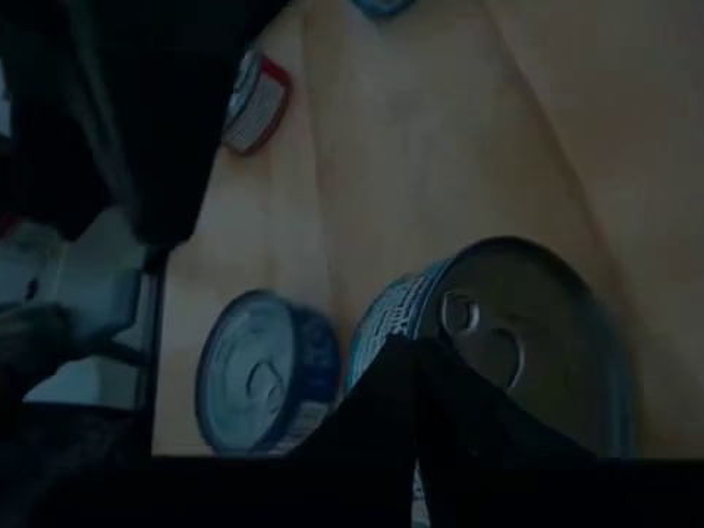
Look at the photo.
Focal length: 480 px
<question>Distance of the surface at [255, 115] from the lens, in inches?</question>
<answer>13.9 inches</answer>
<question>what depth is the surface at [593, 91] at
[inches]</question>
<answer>7.3 inches</answer>
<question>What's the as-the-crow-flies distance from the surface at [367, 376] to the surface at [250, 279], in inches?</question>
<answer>9.5 inches</answer>
